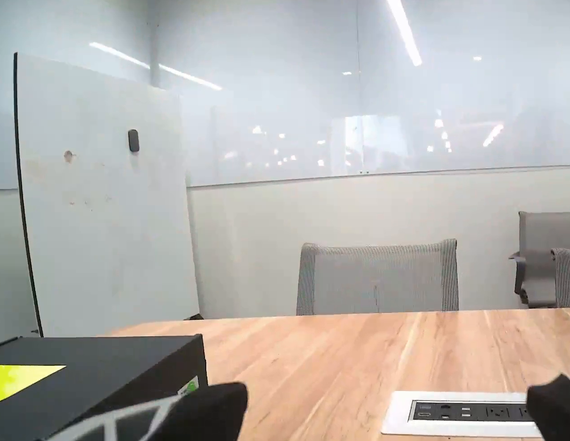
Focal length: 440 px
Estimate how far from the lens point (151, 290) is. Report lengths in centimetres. Roughly 276.4 cm
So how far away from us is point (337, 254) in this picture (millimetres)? Roughly 1218 mm
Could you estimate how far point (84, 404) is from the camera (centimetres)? Roughly 28.0 cm
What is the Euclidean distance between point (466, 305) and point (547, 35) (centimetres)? Roughly 175.5 cm
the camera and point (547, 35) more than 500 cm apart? Nope
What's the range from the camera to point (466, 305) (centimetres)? Roughly 259.9 cm
